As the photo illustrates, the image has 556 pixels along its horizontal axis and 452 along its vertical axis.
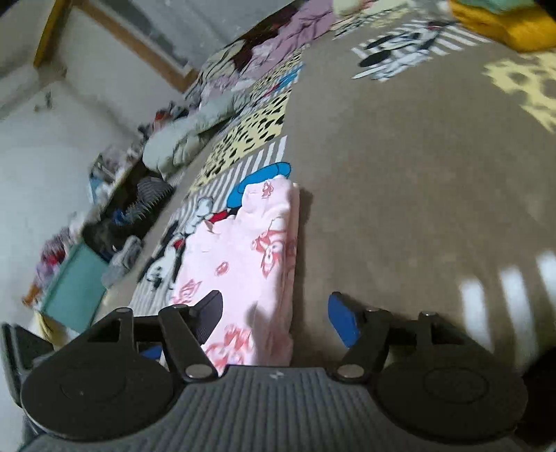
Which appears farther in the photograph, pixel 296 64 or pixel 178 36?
pixel 178 36

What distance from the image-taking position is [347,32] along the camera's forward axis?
2.033ft

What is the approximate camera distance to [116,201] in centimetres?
142.9

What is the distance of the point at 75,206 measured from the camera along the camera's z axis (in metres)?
1.487

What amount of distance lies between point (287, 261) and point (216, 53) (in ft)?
5.573

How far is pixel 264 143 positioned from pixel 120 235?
0.484 meters

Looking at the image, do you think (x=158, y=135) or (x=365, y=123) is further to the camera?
(x=158, y=135)

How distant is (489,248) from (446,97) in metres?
0.155

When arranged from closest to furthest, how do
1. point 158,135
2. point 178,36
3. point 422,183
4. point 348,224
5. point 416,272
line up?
point 416,272, point 422,183, point 348,224, point 158,135, point 178,36

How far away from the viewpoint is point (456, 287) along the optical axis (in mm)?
99

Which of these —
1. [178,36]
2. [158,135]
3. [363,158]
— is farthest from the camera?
[178,36]

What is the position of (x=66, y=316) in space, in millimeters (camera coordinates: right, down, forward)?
(-1083, 423, 974)

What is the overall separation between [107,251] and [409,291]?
1503mm

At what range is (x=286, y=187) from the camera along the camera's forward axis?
19.4 centimetres

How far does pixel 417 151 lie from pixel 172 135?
3.098ft

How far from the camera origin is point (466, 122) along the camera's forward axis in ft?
0.456

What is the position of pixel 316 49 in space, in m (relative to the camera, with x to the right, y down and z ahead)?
(0.144, -0.648, 0.726)

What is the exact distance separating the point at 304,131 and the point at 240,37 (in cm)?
152.9

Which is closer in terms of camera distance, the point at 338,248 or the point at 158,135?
the point at 338,248

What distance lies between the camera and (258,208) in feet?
0.647

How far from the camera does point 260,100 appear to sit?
69.6cm

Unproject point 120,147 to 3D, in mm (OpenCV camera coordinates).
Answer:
(-1403, -793, 1955)

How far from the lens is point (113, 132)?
75.76 inches
